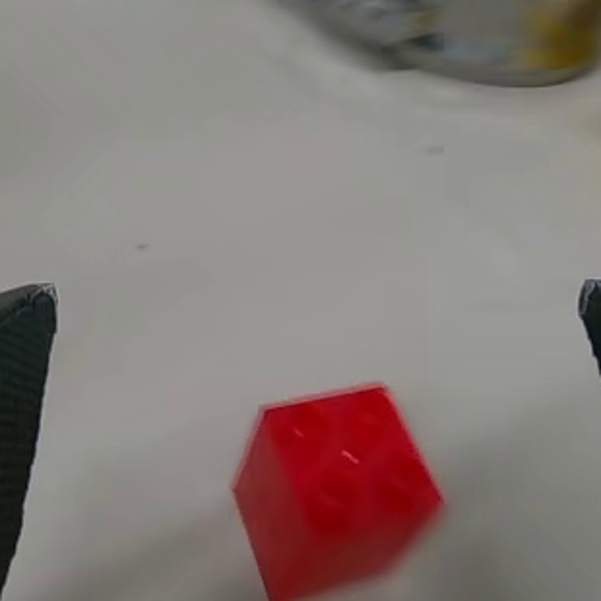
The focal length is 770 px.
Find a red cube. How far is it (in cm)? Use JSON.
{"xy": [334, 489], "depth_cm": 14.1}
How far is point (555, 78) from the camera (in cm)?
35.1
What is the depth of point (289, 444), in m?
0.146
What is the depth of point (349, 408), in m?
0.154
